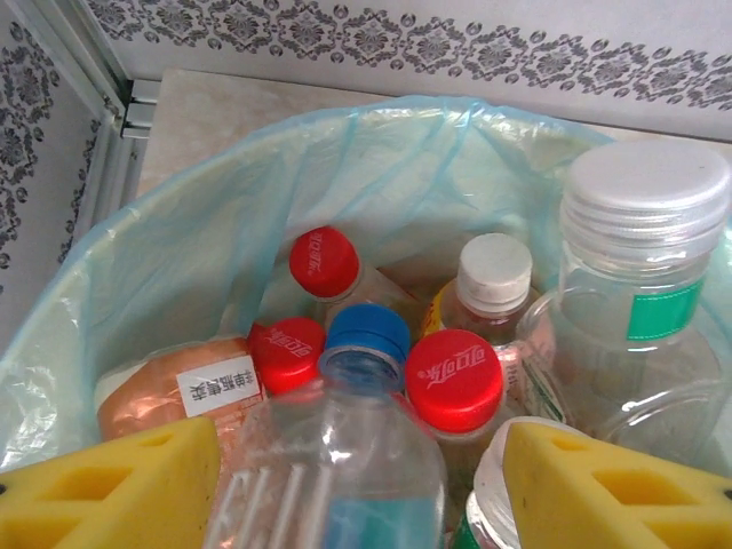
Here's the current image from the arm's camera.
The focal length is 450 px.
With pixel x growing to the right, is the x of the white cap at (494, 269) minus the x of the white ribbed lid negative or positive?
negative
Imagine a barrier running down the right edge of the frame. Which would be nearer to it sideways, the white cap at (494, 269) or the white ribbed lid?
the white ribbed lid
